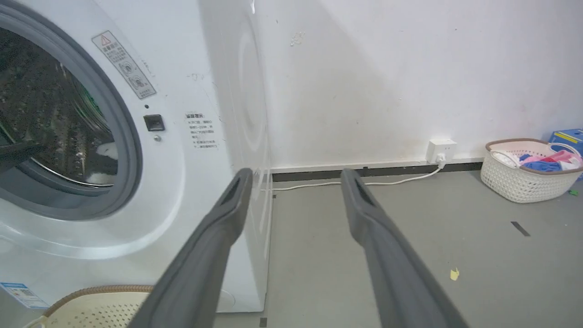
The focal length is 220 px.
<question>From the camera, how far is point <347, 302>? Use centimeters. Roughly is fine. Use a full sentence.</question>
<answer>Measured from the camera, point <347, 302> is 55 cm away.</answer>
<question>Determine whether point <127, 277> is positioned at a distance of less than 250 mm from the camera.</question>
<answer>no</answer>
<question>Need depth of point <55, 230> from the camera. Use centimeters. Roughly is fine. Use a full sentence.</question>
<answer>Point <55, 230> lies at roughly 39 cm from the camera.</answer>
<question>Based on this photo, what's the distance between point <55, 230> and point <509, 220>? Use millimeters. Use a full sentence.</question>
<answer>From point <55, 230> to point <509, 220> it is 1232 mm.</answer>
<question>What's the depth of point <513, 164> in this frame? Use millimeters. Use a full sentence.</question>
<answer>The estimated depth of point <513, 164> from the camera is 834 mm.</answer>
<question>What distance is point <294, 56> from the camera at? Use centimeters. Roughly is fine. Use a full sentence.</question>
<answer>The range from the camera to point <294, 56> is 71 cm.</answer>
